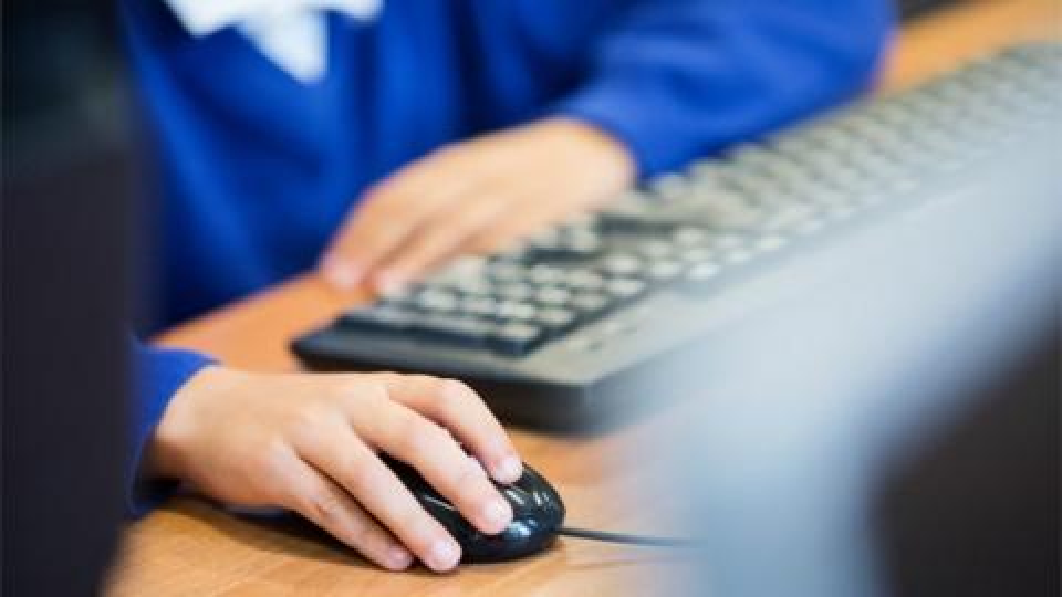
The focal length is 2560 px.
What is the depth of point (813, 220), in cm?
124.8
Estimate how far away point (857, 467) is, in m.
0.823
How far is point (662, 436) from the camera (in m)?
1.074
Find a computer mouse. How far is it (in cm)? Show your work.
Location: (516, 536)
Endpoints: (386, 461), (558, 529)
Apparent span = sqrt((558 - 386)^2 + (529 - 461)^2) = 185 px
True span ≈ 7.0 cm
Distance from the camera = focal length * true span / apparent span = 2560 * 7.0 / 185 = 96.9 cm
